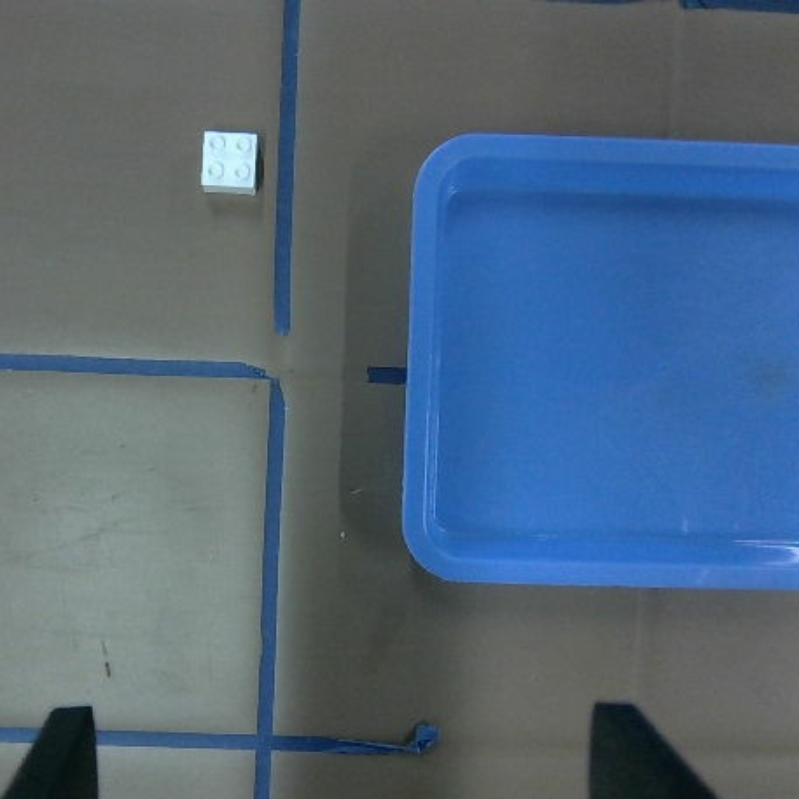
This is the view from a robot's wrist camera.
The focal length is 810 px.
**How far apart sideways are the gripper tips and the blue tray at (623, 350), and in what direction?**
It's 20.2 cm to the right.

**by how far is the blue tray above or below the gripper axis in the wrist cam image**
That's 6.6 cm up, gripper frame.

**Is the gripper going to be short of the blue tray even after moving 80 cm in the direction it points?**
No

